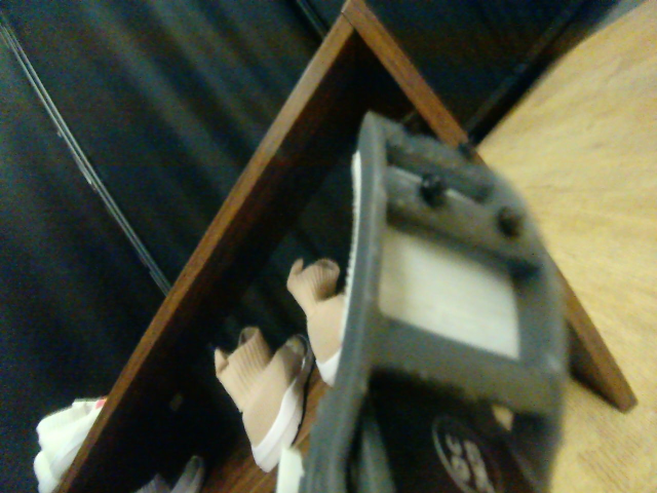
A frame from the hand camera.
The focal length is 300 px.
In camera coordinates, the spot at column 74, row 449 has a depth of 31.2cm.
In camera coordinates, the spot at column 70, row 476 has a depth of 28.3cm.
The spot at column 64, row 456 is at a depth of 31.1cm.
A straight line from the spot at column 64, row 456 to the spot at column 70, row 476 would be 3.9cm long.
